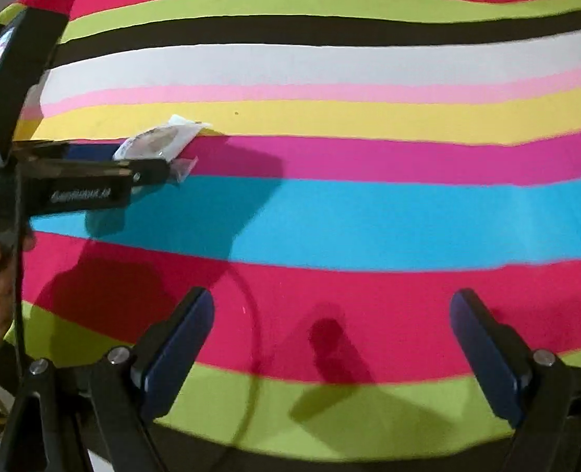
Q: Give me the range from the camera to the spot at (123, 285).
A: 197 mm
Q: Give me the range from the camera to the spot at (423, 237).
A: 187 mm
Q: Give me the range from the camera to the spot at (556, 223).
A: 168 mm
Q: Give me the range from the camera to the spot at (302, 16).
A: 298 mm
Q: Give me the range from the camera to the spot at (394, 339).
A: 160 mm
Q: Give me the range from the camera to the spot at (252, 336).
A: 171 mm
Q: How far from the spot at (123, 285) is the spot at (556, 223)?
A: 301 mm
